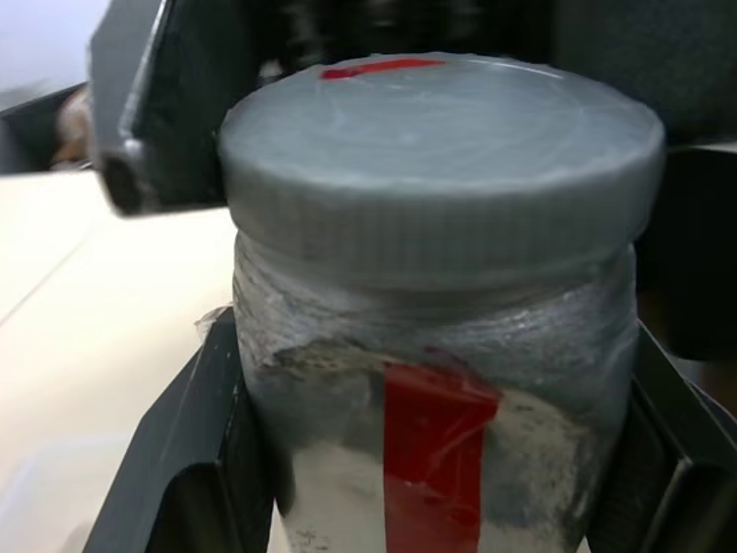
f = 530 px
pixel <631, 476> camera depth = 6 cm
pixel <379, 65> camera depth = 7 cm
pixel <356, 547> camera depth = 7 cm
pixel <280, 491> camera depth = 7 cm
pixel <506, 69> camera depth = 7 cm
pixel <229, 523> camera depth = 6 cm
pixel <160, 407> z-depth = 6 cm
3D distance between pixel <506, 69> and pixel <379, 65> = 2 cm
